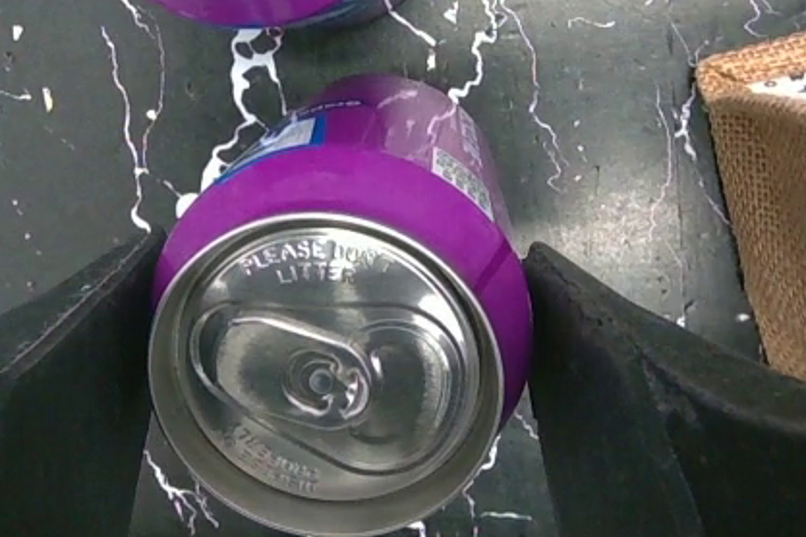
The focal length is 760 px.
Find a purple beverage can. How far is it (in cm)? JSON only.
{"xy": [341, 340], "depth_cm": 10.9}
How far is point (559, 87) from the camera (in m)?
0.226
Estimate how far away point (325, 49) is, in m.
0.234
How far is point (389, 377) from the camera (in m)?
0.110
